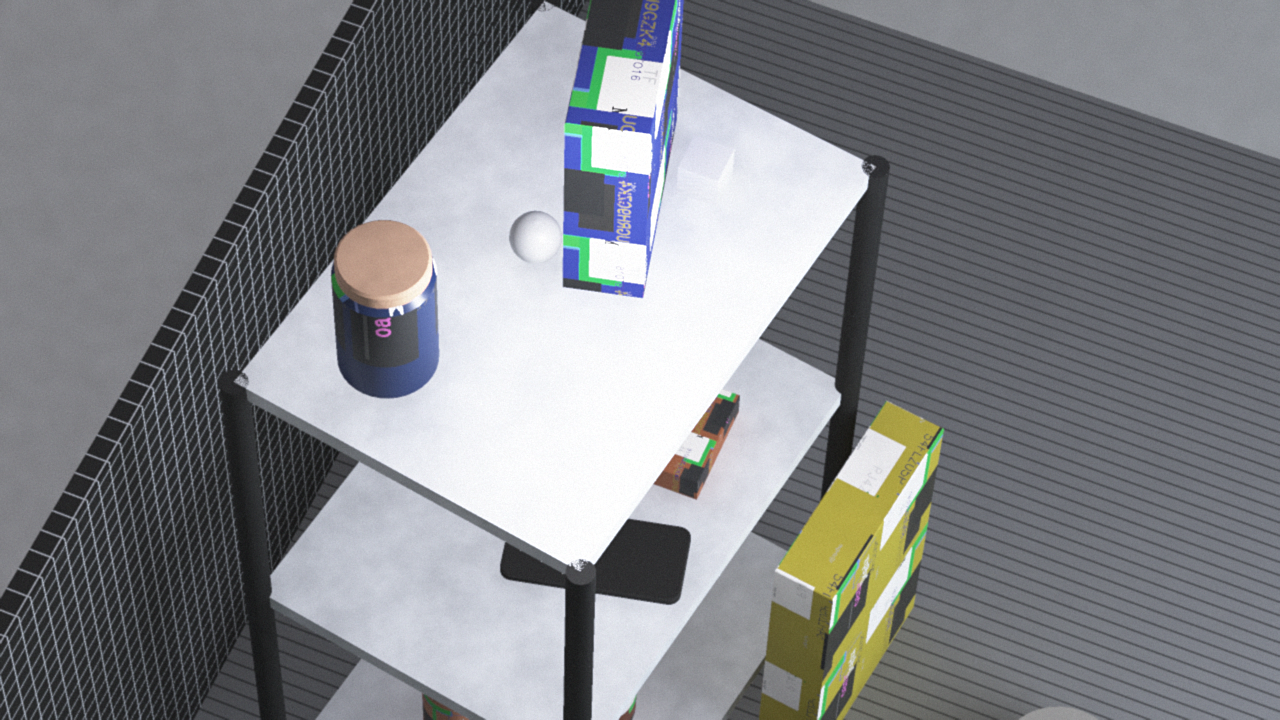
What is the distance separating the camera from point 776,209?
2899 mm

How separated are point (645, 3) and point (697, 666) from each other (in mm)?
826

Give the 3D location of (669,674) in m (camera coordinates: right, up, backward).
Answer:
(0.026, -0.279, -3.373)

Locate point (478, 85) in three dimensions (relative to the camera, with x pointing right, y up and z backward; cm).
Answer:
(-12.6, 21.4, -295.8)

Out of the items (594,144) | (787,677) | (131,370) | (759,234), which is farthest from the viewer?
(131,370)

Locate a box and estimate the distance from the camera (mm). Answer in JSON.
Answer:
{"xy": [619, 142], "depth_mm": 2692}

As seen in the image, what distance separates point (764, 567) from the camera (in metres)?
3.436

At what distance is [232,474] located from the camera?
289.4 cm

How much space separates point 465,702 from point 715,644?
43.8cm

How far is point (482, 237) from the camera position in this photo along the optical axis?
287.8cm

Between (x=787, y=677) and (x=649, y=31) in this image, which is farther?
(x=787, y=677)

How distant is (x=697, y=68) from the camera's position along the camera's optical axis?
3.770m

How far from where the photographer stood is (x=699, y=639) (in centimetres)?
339.3

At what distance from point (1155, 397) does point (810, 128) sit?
0.443 meters

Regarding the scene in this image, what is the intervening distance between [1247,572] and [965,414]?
0.986 ft

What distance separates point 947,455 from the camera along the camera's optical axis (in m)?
3.526

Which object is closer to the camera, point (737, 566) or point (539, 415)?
point (539, 415)

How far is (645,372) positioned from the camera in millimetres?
2814
